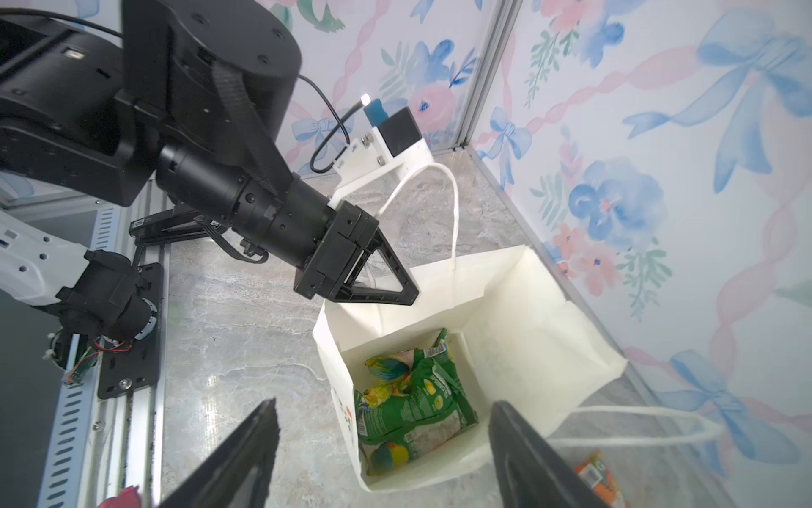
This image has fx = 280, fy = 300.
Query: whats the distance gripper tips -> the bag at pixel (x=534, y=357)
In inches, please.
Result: About 10.1 inches.
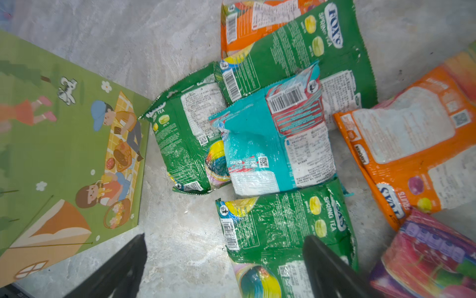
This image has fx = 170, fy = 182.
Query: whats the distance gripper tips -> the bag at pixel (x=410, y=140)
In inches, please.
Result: About 7.7 inches.
